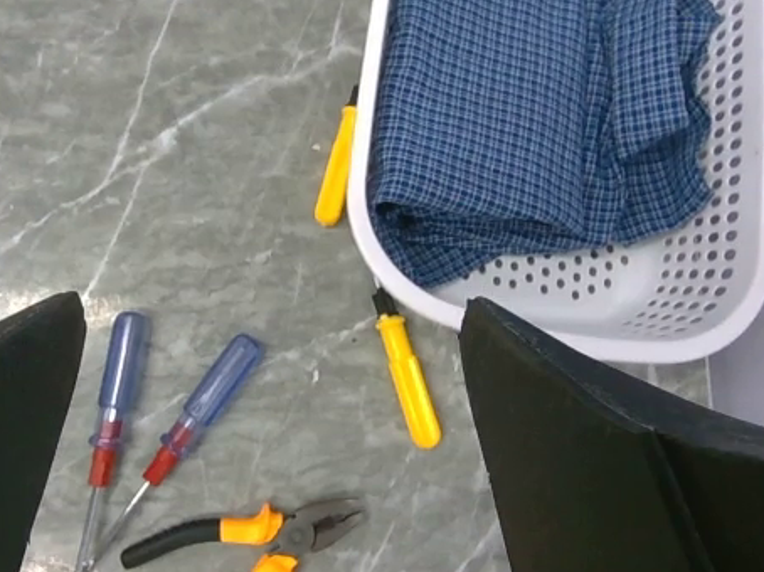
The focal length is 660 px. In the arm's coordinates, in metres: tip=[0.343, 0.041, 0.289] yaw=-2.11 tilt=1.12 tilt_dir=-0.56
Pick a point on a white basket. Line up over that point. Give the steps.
White basket: at (668, 300)
Going straight down, the gripper lands at: (270, 365)
Offset right in the picture ≈ 0.249 m
Offset up in the picture ≈ 0.040 m
Picture right, in the arm's axes = (cos(yaw), sin(yaw)) = (cos(-2.11), sin(-2.11)) = (-0.513, -0.858)
Picture up, in the arm's axes = (-sin(yaw), cos(yaw)) = (0.858, -0.513)
Move = offset right × picture right + offset up × picture up = 0.249 × (-0.513, -0.858) + 0.040 × (0.858, -0.513) = (-0.093, -0.234) m
Target = tip + move = (0.343, 0.041) + (-0.093, -0.234) = (0.250, -0.193) m
Length of the move = √((-0.093)² + (-0.234)²) = 0.252 m
Lined up before the move (within 0.02 m)? 0.252 ≥ 0.02, so no
